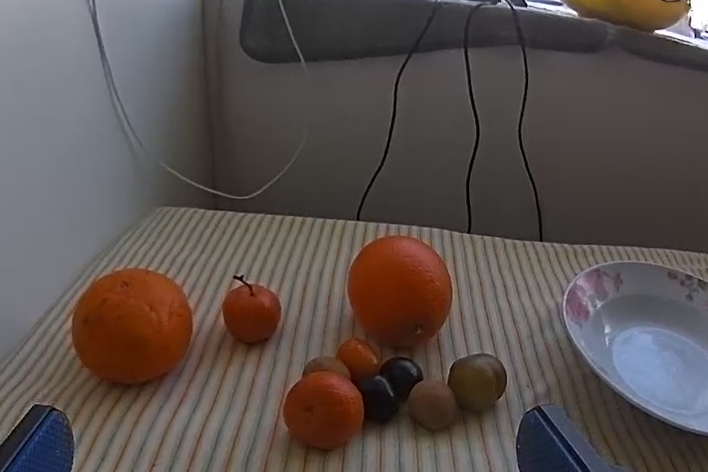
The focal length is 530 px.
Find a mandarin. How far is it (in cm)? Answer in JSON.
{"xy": [324, 408], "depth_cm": 24.9}
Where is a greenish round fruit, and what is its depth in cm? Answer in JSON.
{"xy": [476, 381], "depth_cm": 27.0}
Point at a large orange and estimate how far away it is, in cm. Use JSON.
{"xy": [131, 325], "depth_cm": 28.1}
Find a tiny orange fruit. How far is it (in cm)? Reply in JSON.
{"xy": [357, 356], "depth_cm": 30.0}
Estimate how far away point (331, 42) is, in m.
0.558
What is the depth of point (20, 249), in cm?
32.9
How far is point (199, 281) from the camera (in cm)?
39.5
